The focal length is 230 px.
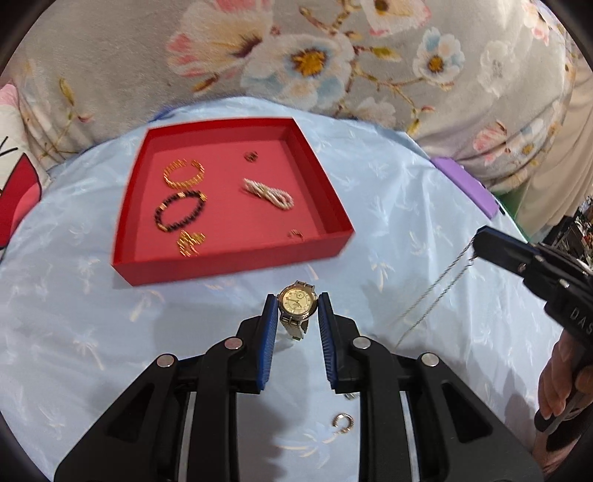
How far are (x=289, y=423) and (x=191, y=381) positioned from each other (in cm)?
13.2

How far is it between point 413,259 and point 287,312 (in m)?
0.234

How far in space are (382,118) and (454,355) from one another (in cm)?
53.2

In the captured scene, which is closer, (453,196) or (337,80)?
(337,80)

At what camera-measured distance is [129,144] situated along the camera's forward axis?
11.98 inches

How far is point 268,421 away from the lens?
0.140 metres

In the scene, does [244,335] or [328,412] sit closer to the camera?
[244,335]

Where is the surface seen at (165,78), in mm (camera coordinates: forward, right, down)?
(277, -232, -288)

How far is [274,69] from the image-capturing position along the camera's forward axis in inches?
13.20

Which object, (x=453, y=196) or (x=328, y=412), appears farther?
(x=453, y=196)

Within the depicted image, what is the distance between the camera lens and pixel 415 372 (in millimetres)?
60

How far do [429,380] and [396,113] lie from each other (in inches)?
23.55

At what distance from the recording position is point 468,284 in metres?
0.273

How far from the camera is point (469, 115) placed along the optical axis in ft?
1.372

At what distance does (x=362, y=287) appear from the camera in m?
0.244

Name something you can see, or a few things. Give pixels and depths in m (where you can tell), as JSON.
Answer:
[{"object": "purple block", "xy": [467, 185], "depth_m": 0.505}, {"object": "gold-faced watch", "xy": [297, 301], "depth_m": 0.122}, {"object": "light blue cloth", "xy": [389, 208], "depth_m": 0.345}, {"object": "chain", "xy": [438, 299]}]

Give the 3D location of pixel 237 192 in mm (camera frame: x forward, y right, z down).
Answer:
(290, -79, -64)

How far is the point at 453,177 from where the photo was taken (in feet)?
1.683
